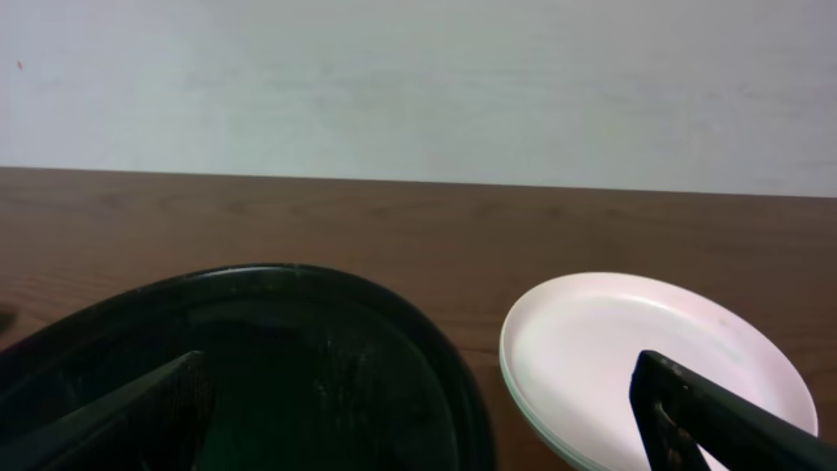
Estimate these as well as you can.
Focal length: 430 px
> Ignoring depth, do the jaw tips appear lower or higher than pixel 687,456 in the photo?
higher
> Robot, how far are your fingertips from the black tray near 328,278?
305mm
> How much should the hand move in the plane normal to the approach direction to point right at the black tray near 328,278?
left: 80mm, down: 127mm
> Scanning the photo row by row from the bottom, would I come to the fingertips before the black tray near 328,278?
yes
